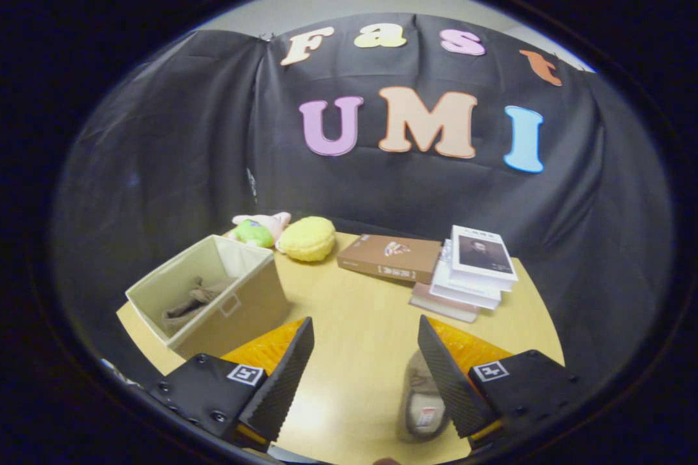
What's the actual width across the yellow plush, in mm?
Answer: about 164 mm
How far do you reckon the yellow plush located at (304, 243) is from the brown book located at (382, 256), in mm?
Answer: about 214 mm
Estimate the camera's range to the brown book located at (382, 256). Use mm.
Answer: about 552 mm
